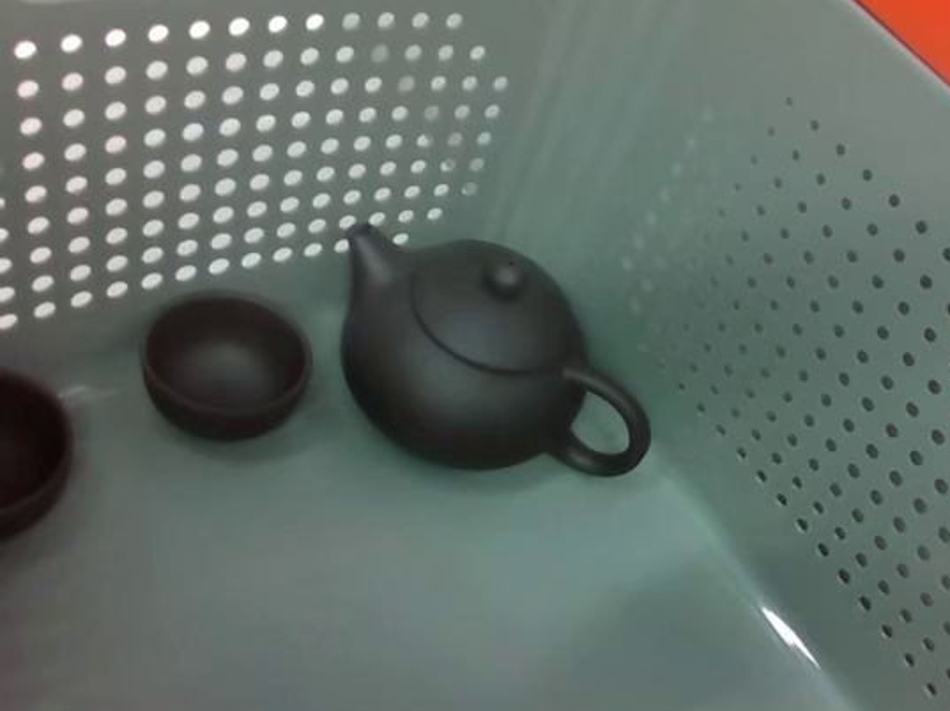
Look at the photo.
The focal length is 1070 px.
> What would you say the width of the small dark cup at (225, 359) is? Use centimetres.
4.8 centimetres.
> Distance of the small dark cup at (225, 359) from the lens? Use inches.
12.7 inches.
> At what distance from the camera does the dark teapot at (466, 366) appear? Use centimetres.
31.7 centimetres.
